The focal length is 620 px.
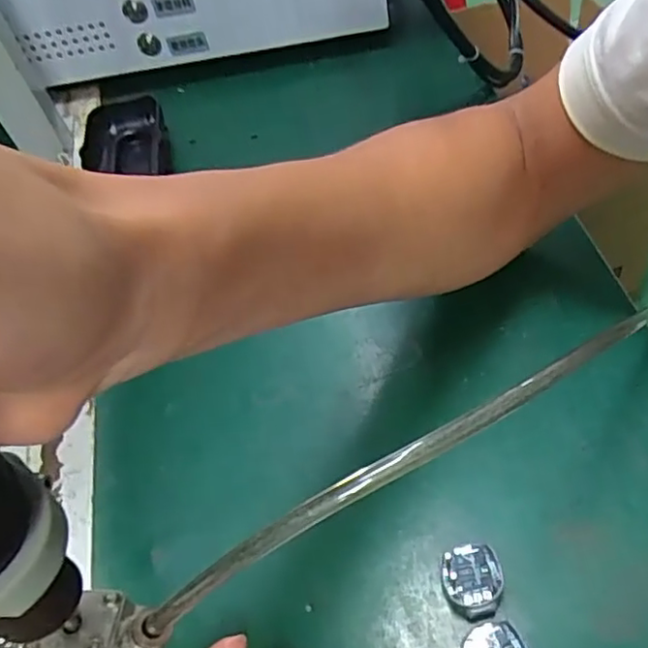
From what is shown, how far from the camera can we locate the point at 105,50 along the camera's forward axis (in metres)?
0.525

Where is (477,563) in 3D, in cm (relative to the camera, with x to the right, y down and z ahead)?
(6.5, 10.1, 24.5)

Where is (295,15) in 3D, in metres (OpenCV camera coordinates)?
(-0.017, -0.241, 0.519)

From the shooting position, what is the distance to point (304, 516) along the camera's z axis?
0.508ft

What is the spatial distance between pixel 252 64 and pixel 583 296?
342 millimetres

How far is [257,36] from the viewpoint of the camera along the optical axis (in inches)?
20.54

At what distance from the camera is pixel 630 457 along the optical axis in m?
0.266

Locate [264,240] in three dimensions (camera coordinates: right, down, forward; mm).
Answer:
(-13, -20, 158)

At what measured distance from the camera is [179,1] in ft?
1.636

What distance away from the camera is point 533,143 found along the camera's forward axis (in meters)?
0.273

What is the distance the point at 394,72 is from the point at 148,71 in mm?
200

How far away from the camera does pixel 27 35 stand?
20.27 inches

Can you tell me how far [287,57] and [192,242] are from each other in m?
0.444

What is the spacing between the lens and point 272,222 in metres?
0.160

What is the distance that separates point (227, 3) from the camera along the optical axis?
497 millimetres

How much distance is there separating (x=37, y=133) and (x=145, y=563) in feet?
1.118
